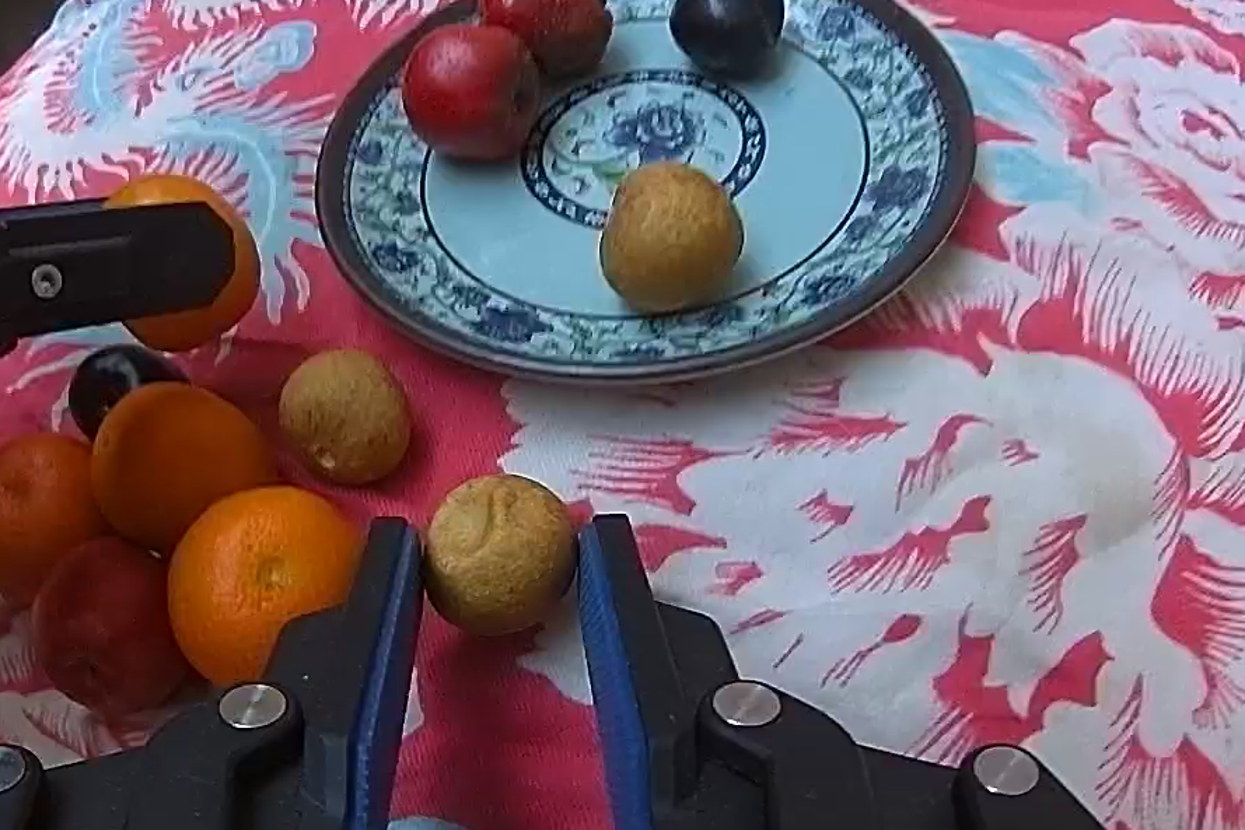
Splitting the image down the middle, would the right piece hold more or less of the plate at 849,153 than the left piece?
more
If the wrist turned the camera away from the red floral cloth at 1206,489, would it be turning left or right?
left
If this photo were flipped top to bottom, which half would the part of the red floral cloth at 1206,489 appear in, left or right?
right
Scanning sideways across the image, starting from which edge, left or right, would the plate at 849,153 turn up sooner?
right
